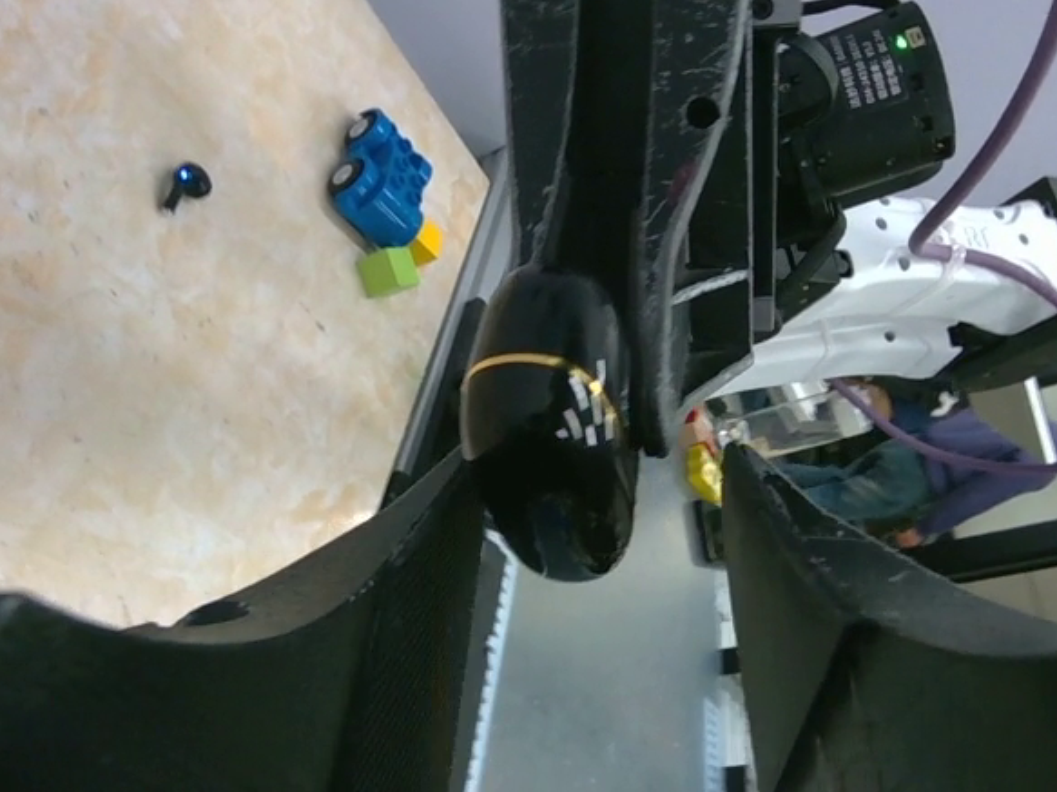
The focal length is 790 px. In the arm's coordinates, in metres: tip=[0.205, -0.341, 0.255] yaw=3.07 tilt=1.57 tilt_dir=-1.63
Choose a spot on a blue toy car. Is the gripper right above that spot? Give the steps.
Blue toy car: pixel (379, 180)
Spot straight below the gripper: (604, 464)
Error right in the image ≈ 0.077 m (measured in the arm's xy plane; from this camera angle, the point appears left of the landing spot)
Error up in the image ≈ 0.324 m
Image right, in the arm's axes = (cos(yaw), sin(yaw)) = (cos(3.07), sin(3.07)) = (-0.997, 0.072)
Image up, in the arm's axes = (-sin(yaw), cos(yaw)) = (-0.072, -0.997)
Move = error right × image right + error up × image up = 0.077 × (-0.997, 0.072) + 0.324 × (-0.072, -0.997) = (-0.100, -0.317) m
New position = tip + move = (0.205, -0.341) + (-0.100, -0.317) = (0.105, -0.658) m
Length of the move = √((-0.100)² + (-0.317)²) = 0.332 m
Lined up (within 0.02 m)? 0.332 ≥ 0.02, so no
